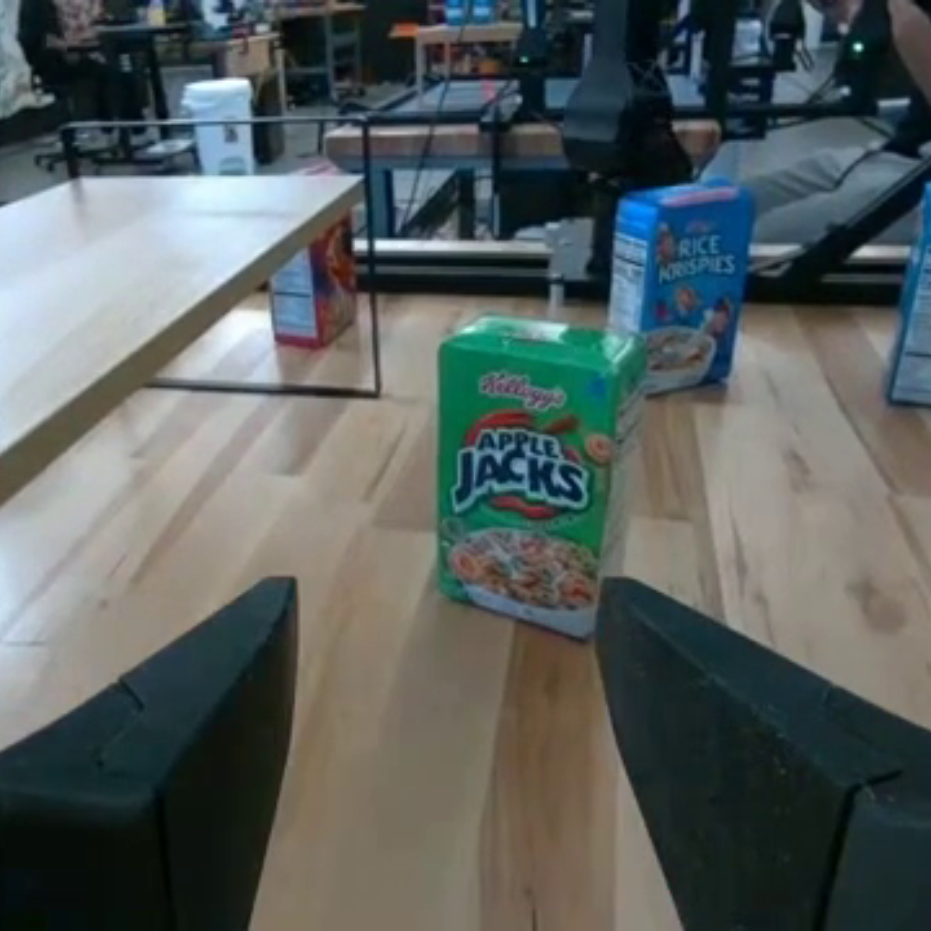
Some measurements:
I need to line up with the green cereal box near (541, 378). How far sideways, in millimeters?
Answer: right: 47 millimeters
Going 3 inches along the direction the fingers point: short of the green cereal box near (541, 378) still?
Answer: yes
